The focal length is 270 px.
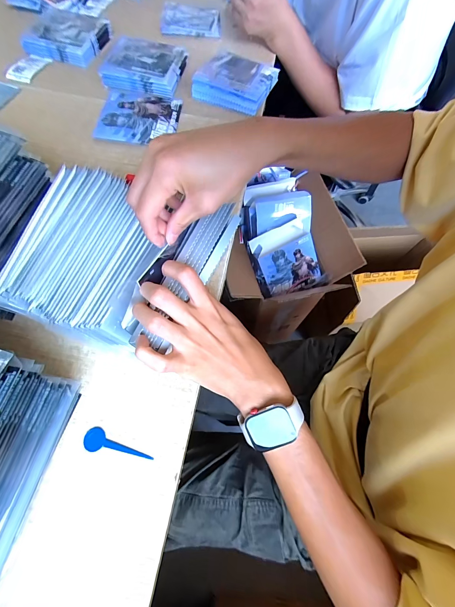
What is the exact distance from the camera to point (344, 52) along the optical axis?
549mm

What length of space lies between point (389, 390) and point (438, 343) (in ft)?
0.272

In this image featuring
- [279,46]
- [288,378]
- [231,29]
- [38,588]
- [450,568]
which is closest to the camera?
[450,568]

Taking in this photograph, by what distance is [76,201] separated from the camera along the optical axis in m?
0.328

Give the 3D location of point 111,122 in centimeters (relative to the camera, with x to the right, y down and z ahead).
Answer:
(-20.6, -32.2, 48.5)

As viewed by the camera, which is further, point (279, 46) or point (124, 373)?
point (279, 46)

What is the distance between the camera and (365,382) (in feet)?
1.401

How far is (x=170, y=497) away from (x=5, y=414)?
0.545ft

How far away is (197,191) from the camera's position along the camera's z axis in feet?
0.772

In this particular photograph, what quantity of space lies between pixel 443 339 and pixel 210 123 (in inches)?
20.16

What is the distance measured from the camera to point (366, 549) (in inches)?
9.13

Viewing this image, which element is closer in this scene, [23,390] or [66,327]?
[23,390]

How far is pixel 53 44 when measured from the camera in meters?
0.563

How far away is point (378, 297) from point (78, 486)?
0.807m

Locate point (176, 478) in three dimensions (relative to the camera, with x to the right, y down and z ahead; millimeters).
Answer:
(-51, 176, 274)

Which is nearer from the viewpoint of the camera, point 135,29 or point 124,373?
point 124,373

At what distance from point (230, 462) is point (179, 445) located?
206mm

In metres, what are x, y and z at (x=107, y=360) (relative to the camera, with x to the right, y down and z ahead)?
(-0.139, 0.066, 0.316)

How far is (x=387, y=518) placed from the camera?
11.69 inches

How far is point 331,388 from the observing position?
43.6 cm

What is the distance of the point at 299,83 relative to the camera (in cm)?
65.7

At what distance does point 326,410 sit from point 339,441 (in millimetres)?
44

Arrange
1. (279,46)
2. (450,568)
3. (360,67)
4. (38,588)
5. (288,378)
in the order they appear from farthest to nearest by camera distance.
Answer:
1. (279,46)
2. (360,67)
3. (288,378)
4. (38,588)
5. (450,568)
